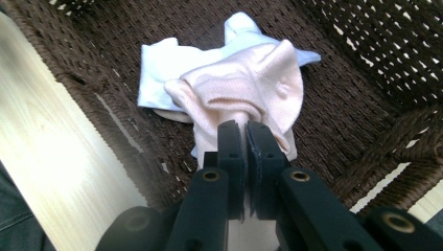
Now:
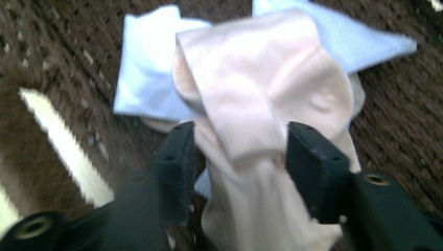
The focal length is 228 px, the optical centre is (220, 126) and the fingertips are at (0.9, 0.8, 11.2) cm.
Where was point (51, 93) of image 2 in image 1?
[104, 94]
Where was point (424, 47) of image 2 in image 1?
[334, 57]
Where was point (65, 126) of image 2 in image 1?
[113, 112]
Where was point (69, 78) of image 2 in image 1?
[112, 86]
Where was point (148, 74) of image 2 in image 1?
[159, 82]
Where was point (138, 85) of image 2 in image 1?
[153, 89]
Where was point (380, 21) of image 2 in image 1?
[307, 42]
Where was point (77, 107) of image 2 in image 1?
[118, 102]
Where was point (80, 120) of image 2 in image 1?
[121, 109]
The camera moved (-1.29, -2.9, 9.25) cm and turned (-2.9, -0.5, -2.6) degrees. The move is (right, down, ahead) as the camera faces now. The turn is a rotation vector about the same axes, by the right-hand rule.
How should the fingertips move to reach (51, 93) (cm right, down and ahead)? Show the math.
In image 1: (104, 94)
Lens distortion: small
Without the rotation = (104, 94) rotated by (2.9, 0.5, 2.6) degrees = (107, 77)
Disparity in x = 107 − 51 = 56 px
Pixels from centre = 107 − 220 = -113 px
Depth = (focal length × move right − pixels from centre × move ahead) ÷ disparity = (228 × (-1.29) − (-113) × 9.25) ÷ 56 = (-294.12 − (-1045.25)) ÷ 56 = 751.13 ÷ 56 = 13.4 cm
Right of the camera = (x − centre x) × depth ÷ focal length = (51 − 220) × 13.4 ÷ 228 = -9.9 cm
Down from the camera = (y − centre y) × depth ÷ focal length = (93 − 126) × 13.4 ÷ 228 = -1.9 cm
Offset = (right, down, depth) − fingertips = (-9.9, -1.9, 13.4) − (0.9, 0.8, 11.2) = (-10.8, -2.7, 2.2) cm
Between the fingers? no
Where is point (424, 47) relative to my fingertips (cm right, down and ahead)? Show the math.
In image 1: (334, 57)
Lens distortion: small
Without the rotation = (334, 57) rotated by (2.9, 0.5, 2.6) degrees = (342, 49)
Disparity in x = 342 − 424 = -82 px
Pixels from centre = 342 − 220 = 122 px
Depth = (focal length × move right − pixels from centre × move ahead) ÷ disparity = (228 × (-1.29) − 122 × 9.25) ÷ (-82) = (-294.12 − 1128.5) ÷ (-82) = -1422.62 ÷ (-82) = 17.3 cm
Right of the camera ≈ 15.7 cm
Down from the camera ≈ -6.0 cm
Offset = (right, down, depth) − fingertips = (15.7, -6.0, 17.3) − (0.9, 0.8, 11.2) = (14.8, -6.8, 6.1) cm
Between the fingers? no
